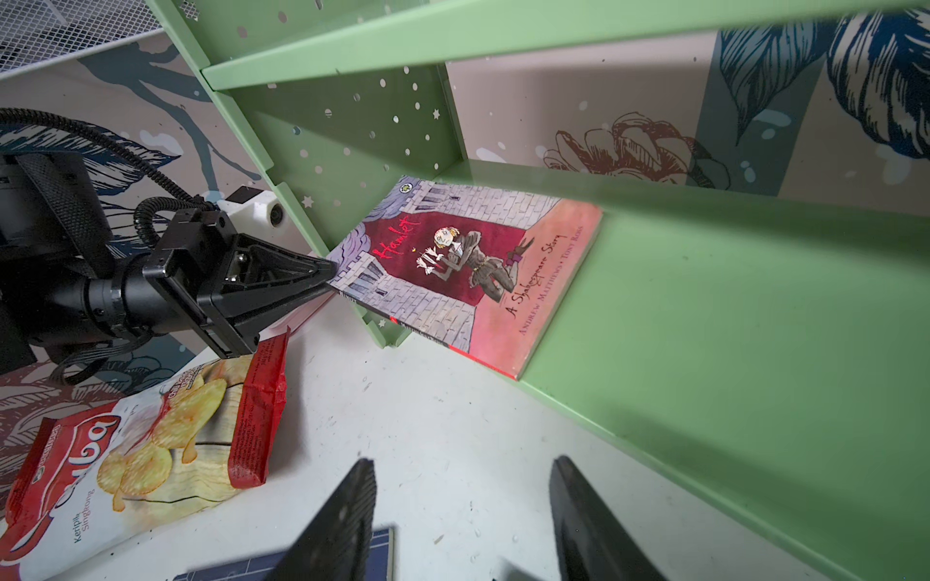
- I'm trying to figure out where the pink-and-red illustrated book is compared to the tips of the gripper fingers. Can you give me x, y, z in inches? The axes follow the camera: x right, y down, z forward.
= 0.1, -2.4, 5.3
